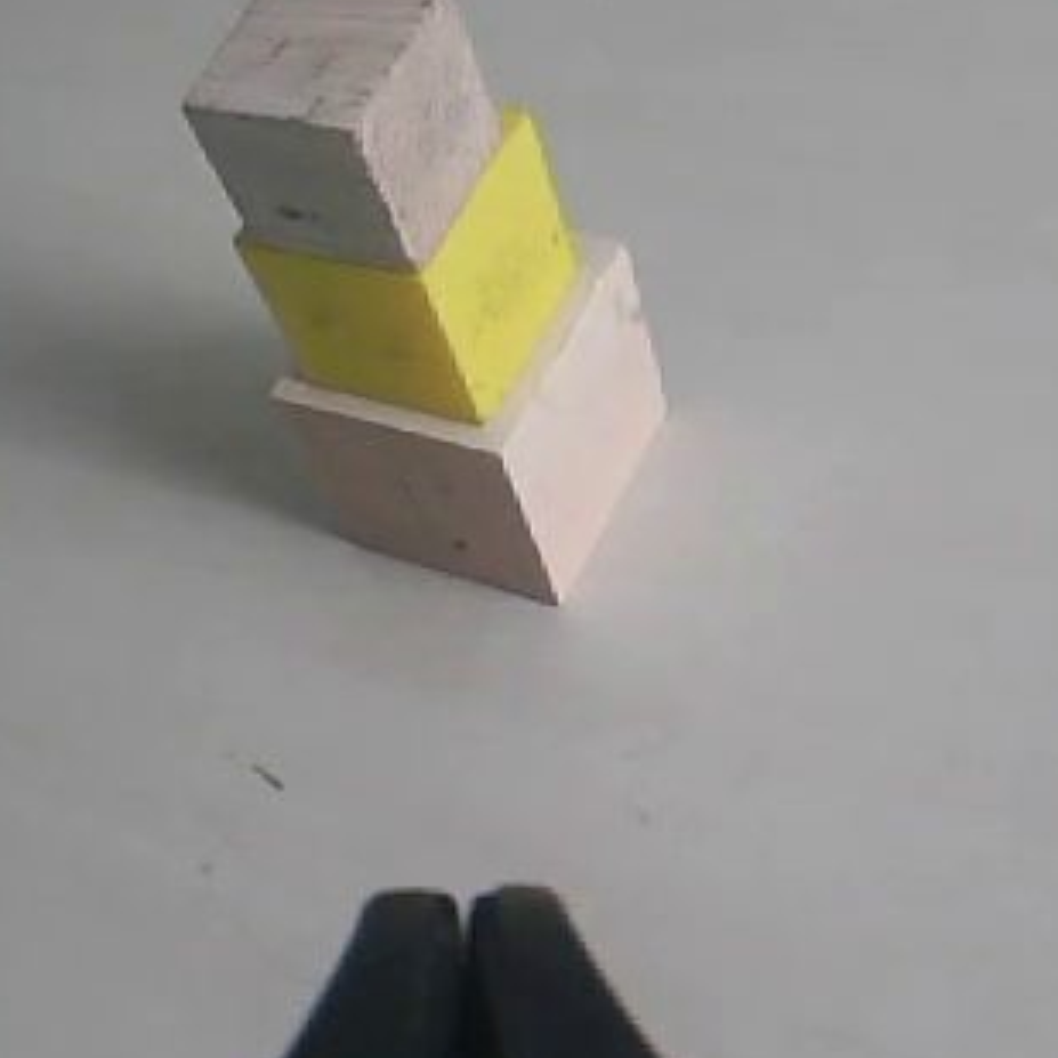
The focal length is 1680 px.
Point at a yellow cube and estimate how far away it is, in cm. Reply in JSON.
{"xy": [436, 340], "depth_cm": 43.6}
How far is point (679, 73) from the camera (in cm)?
64.9
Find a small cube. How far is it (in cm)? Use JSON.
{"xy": [347, 124], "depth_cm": 37.7}
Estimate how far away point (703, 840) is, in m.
0.466
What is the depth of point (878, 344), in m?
0.548
